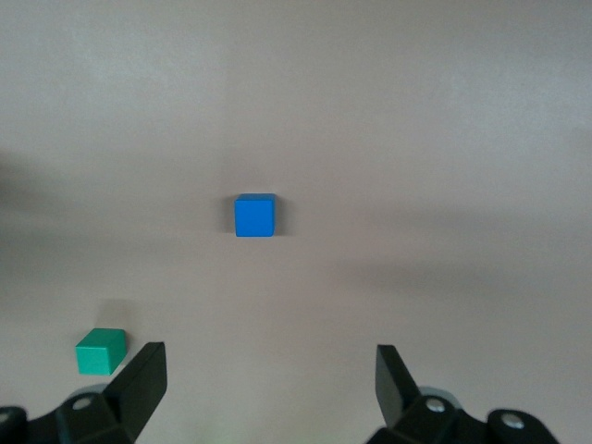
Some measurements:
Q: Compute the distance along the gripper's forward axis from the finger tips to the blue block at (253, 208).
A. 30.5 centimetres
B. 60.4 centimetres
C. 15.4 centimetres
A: A
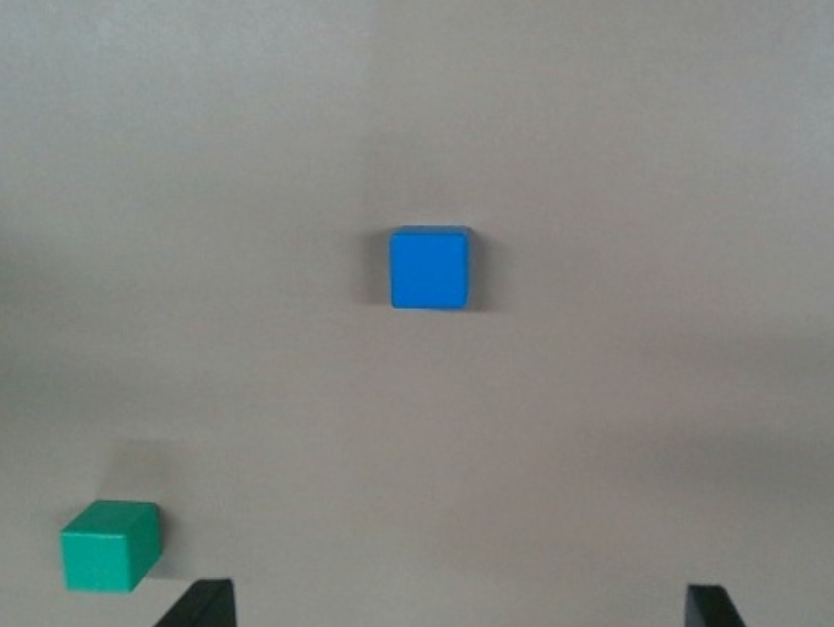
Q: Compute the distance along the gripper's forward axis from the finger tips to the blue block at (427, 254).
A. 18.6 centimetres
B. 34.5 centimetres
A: B
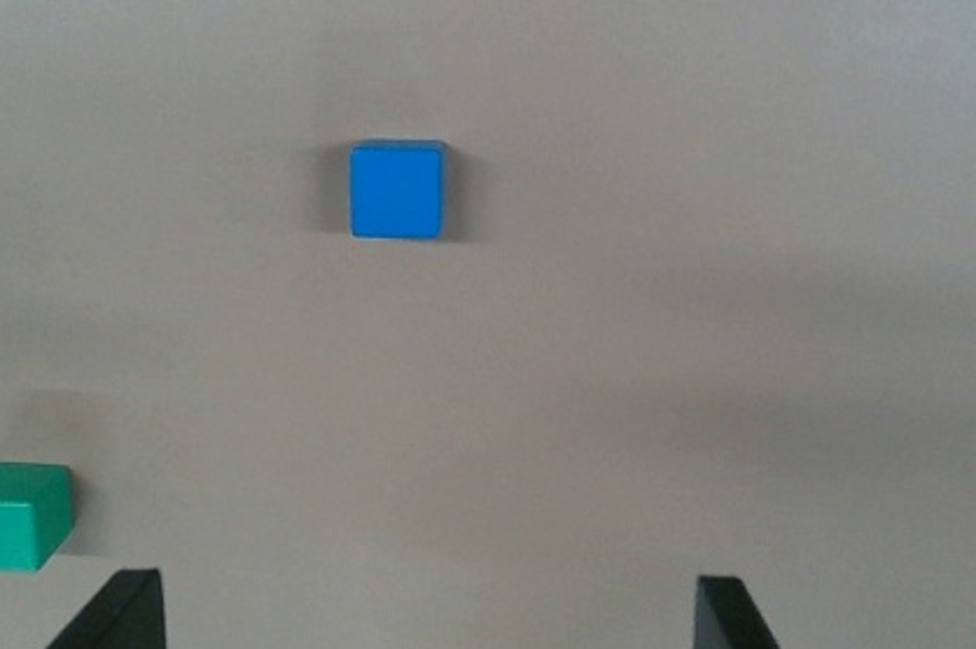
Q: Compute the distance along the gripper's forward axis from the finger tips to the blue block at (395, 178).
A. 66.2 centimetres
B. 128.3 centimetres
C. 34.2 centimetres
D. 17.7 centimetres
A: C
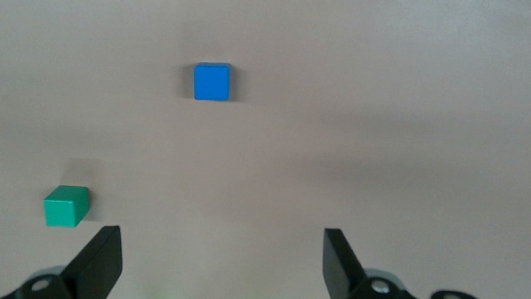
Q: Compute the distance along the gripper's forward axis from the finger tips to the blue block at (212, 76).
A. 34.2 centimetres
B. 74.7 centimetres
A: A
